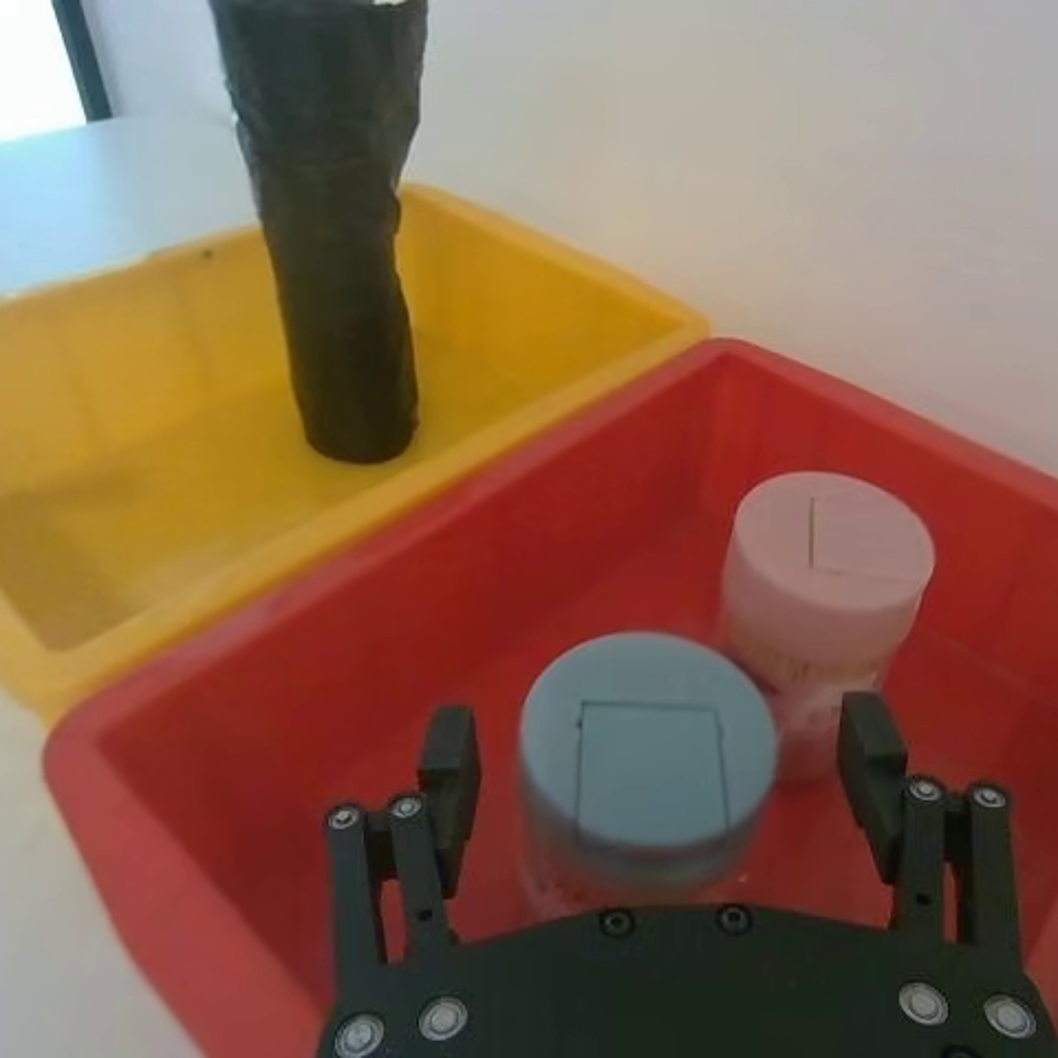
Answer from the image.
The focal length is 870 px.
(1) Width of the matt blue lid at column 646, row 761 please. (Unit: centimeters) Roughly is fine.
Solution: Around 5 cm
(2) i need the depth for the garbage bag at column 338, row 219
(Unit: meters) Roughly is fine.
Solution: Around 0.28 m
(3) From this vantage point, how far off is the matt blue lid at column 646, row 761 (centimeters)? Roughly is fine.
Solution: Around 16 cm
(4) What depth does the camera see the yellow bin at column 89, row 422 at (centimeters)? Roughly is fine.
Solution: Around 33 cm
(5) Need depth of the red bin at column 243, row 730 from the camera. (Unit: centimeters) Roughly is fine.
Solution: Around 21 cm
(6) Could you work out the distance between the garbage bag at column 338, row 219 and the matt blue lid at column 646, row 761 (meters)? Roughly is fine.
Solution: Around 0.21 m
